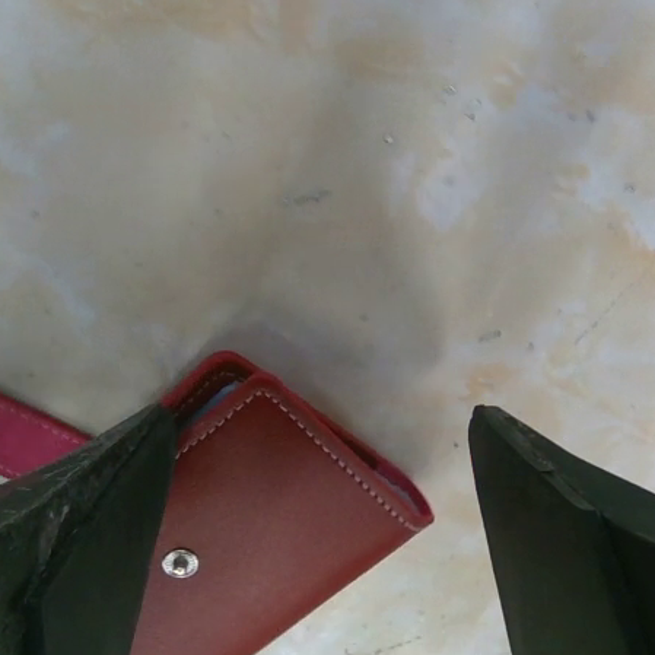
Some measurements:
Relative to the hand, does the little shiny stud @ 181,562 fall on the left or right?
Left.
Range to the card holder @ 285,508?
~0.156 meters.
Checking alignment with the card holder @ 285,508: does the arm go left or right?
Left.
